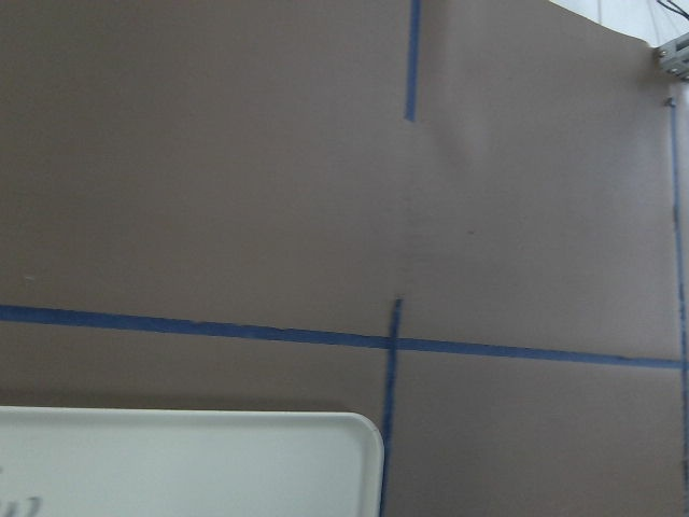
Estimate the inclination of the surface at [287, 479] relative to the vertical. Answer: 89°.
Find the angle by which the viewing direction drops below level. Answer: 64°.
